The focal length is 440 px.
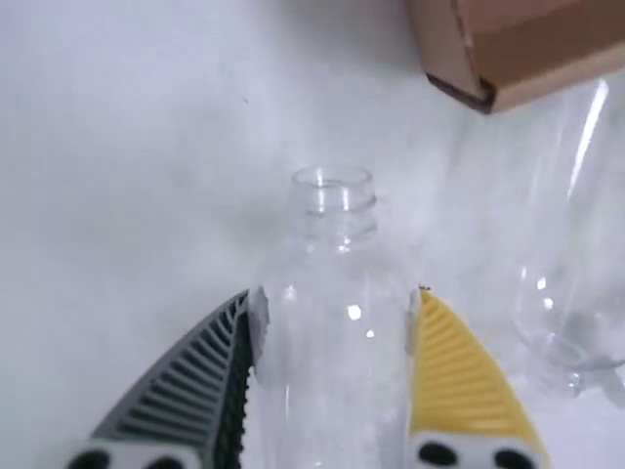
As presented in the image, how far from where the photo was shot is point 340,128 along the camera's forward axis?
0.140 metres

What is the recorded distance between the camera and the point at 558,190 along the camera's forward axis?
148 millimetres

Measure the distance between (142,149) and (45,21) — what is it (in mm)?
44

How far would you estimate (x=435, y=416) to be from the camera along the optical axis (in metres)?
0.085

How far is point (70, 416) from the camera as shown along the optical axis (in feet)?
0.631

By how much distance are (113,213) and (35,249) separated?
0.110ft

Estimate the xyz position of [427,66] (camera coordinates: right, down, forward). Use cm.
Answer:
(3.2, -4.8, 12.6)

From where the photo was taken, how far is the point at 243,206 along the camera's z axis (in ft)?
0.495

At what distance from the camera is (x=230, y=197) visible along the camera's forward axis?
150 mm

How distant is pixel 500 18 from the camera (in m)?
0.121

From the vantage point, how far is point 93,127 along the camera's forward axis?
140mm

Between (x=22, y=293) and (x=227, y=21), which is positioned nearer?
(x=227, y=21)

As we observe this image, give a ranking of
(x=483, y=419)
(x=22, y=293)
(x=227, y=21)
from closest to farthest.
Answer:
(x=483, y=419) < (x=227, y=21) < (x=22, y=293)

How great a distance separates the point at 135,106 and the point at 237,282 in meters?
0.069

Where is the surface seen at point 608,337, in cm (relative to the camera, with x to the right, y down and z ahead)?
(11.5, 4.0, 17.3)

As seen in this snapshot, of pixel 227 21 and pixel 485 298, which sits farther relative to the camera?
pixel 485 298

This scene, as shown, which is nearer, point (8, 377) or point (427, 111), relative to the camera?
point (427, 111)

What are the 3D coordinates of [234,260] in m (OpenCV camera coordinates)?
(-0.029, 0.009, 0.160)

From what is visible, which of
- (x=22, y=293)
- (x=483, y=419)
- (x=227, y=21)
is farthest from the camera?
(x=22, y=293)

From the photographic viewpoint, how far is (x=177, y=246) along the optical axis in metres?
0.157

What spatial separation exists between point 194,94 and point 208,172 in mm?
25

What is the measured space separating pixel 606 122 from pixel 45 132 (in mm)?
177
